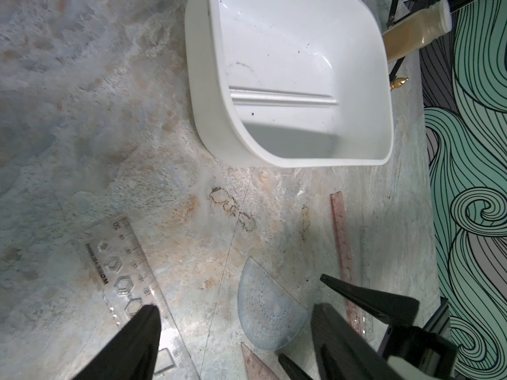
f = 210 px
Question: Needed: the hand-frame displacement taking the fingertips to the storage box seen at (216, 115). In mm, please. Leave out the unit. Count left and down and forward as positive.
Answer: +13, -69, +78

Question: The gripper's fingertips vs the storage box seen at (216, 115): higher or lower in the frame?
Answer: lower

